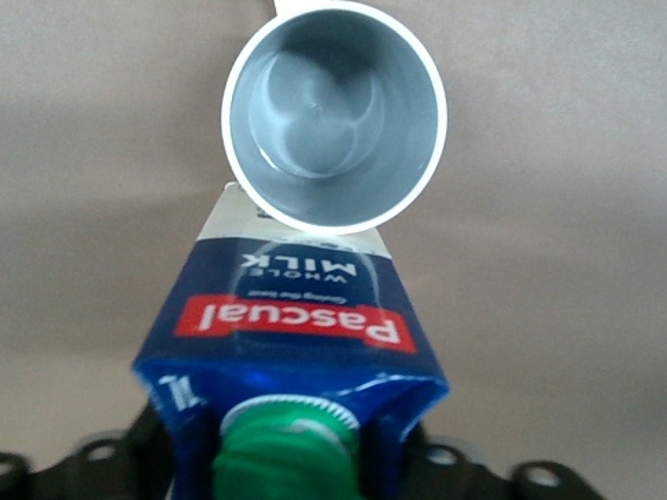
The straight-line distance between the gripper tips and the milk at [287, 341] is 2.2 in.
